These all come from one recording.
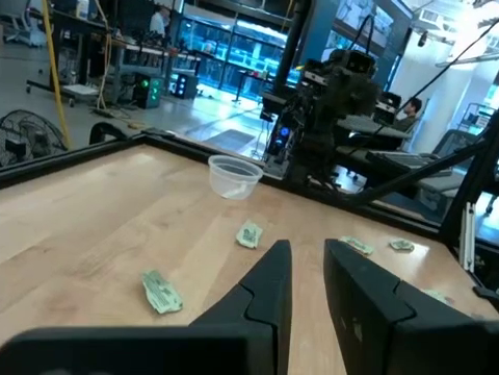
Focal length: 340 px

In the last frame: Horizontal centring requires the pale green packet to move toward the right.
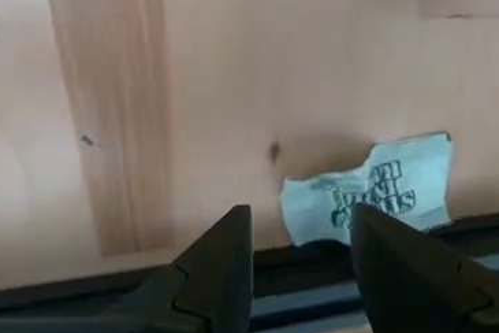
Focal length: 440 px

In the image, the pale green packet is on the right.
